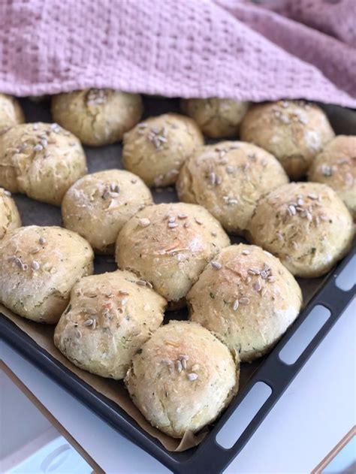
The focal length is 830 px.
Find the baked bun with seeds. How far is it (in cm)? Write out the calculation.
Pixel: (245, 299)
Edge pixels: (214, 258), (279, 338)
Span in pixels = √((279 - 214)² + (338 - 258)²) = 103 px
Actual span ≈ 6.9 cm
Distance = focal length × actual span / span in pixels = 830 × 6.9 / 103 = 55.6 cm
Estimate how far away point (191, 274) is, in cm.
58.5
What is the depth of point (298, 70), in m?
0.713
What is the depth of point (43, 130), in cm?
66.3
